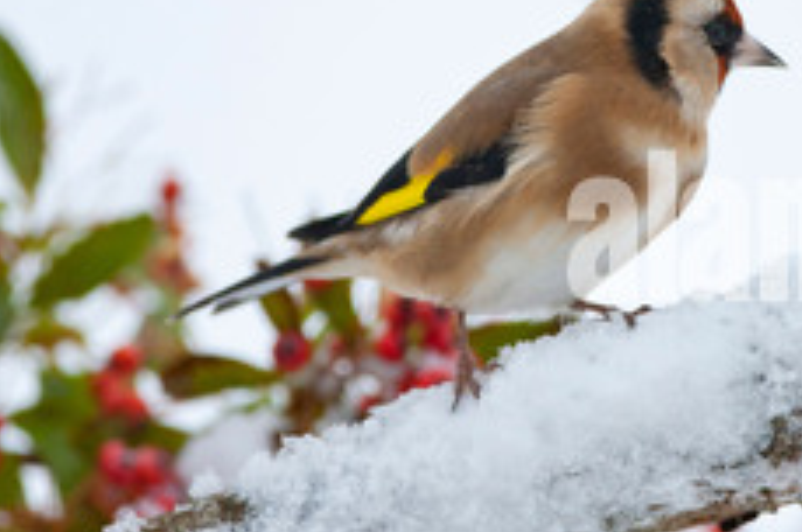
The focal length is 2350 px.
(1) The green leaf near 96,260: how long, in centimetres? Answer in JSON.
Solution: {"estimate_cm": 3.0}
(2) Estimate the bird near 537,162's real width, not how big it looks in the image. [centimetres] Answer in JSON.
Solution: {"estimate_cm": 5.4}
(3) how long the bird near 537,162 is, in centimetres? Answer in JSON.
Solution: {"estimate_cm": 12.3}
